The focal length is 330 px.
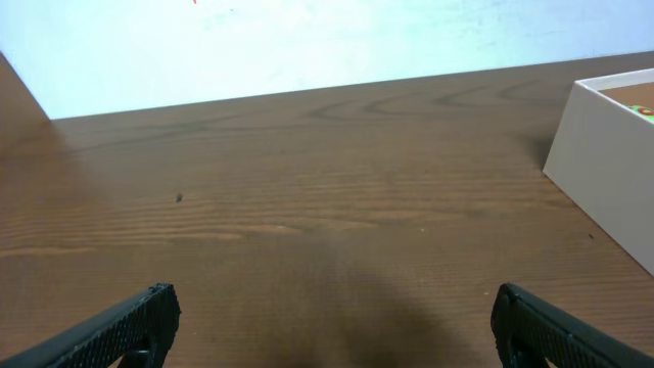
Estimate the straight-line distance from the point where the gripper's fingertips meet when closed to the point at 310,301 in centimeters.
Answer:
18.3

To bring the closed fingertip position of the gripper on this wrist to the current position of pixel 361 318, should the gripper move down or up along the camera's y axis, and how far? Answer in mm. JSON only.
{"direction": "down", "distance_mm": 68}

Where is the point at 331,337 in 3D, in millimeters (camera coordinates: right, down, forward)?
(1, 112, 242)

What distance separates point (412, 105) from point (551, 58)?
0.274m

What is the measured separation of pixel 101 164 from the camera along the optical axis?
0.478 metres

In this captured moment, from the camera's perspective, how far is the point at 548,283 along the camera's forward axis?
0.835ft

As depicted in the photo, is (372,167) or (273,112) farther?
(273,112)

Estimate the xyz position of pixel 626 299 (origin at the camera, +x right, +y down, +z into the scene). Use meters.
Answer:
(0.216, 0.083, 0.239)

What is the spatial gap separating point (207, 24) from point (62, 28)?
0.232 metres

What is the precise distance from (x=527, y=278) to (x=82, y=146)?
632mm

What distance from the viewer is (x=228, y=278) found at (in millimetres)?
294

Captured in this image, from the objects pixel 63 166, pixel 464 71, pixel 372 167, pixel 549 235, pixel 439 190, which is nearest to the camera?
pixel 549 235

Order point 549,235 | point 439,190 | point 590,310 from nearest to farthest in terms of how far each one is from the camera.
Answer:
point 590,310
point 549,235
point 439,190

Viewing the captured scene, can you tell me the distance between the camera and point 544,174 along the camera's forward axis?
35.1 cm

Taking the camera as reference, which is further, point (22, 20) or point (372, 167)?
point (22, 20)

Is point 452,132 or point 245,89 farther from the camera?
point 245,89

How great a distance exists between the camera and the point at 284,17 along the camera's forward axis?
51.6cm

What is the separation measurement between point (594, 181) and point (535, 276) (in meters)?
0.105

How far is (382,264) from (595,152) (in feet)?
0.671

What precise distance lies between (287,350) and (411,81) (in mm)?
483

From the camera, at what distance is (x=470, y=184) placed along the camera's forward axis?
35.2 cm

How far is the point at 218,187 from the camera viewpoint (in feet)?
1.314

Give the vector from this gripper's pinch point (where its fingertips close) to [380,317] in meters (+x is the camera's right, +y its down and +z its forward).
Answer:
(0.039, 0.066, 0.154)

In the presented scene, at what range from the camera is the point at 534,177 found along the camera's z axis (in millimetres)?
350

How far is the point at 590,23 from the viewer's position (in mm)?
525

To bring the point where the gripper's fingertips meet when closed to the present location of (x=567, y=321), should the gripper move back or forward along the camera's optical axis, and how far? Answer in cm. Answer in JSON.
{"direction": "back", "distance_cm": 2.4}

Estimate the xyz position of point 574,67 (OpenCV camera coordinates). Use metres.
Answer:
(0.405, -0.193, 0.543)
